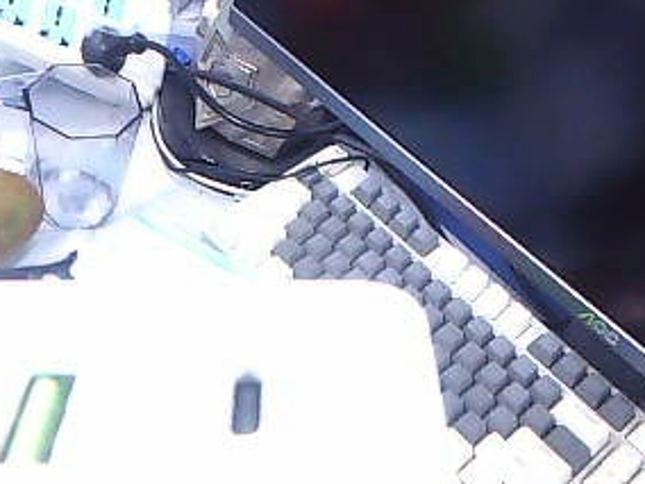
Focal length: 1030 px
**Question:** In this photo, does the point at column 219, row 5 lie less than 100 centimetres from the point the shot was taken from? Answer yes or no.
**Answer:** Yes.

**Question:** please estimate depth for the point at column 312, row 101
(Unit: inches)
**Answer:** Approximately 31.0 inches.

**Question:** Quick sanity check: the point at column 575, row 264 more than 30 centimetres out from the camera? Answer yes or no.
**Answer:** Yes.

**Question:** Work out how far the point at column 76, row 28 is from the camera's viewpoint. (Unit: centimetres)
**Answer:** It's 77.5 centimetres away.

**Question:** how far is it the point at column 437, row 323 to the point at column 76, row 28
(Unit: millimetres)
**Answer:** Straight line: 350 millimetres.

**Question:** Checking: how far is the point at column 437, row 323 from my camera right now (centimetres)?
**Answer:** Roughly 71.9 centimetres from the viewpoint.

